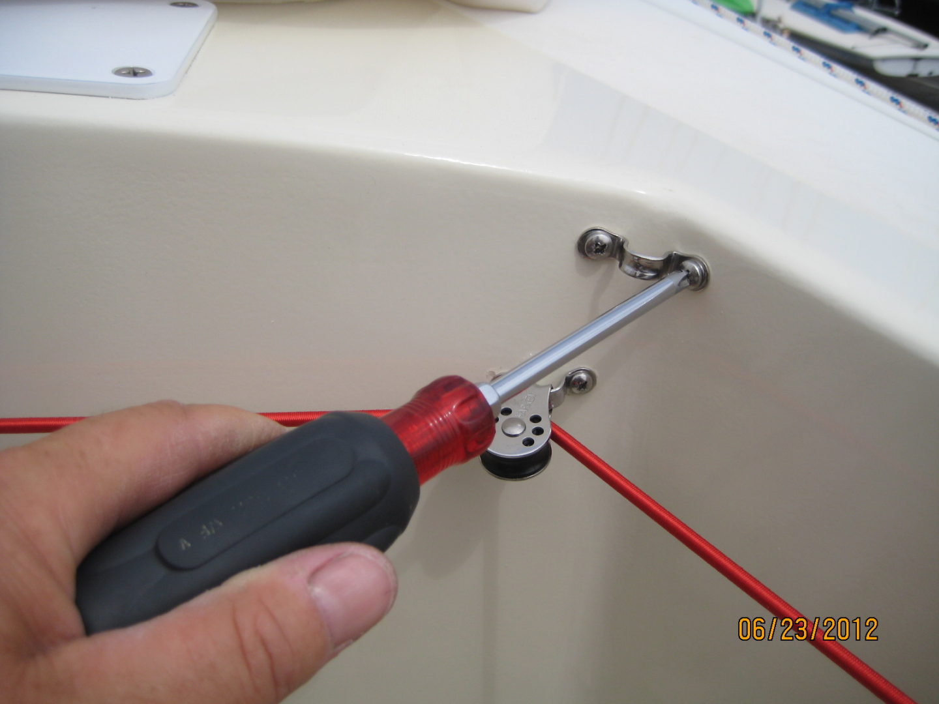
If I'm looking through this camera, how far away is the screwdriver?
237 mm.

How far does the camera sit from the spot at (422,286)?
334 mm.

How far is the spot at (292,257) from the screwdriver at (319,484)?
117 mm.

